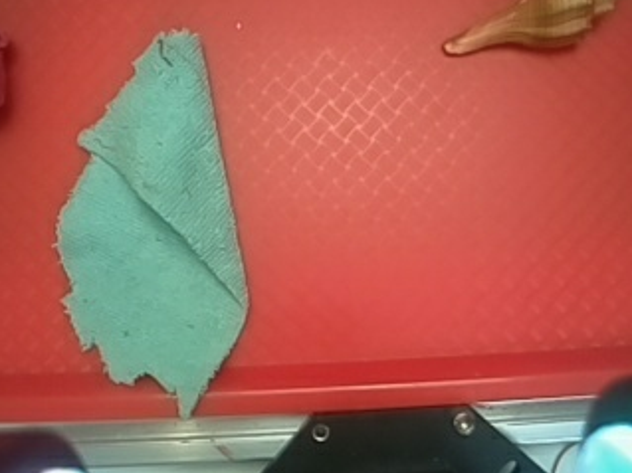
What's the camera's distance to the point at (78, 54)? Answer in a sentence. The z-distance from the camera to the point at (78, 54) is 30.1 centimetres.
How far off is the point at (244, 72) from the shell near (545, 8)? Answer in a sentence. A string stretched from the shell near (545, 8) to the point at (244, 72) would measure 13.5 centimetres.
How far from the camera would you say the shell near (545, 8) is? Answer in a sentence. The distance between the lens and the shell near (545, 8) is 27.3 centimetres.
Next, the distance between the point at (524, 317) and the point at (462, 167). Answer in a sentence. A string stretched from the point at (524, 317) to the point at (462, 167) would measure 7.3 centimetres.
Work out how far the point at (605, 230) is from the camera's viewpoint. Answer in a sentence. The scene depth at the point at (605, 230) is 28.9 centimetres.
Let me check the distance from the point at (161, 12) to the point at (185, 139). Answer in a sentence. The point at (161, 12) and the point at (185, 139) sit about 6.6 centimetres from each other.
Where along the depth axis is the point at (185, 139), counting from the camera? Answer in a sentence. Measured from the camera, the point at (185, 139) is 28.1 centimetres away.
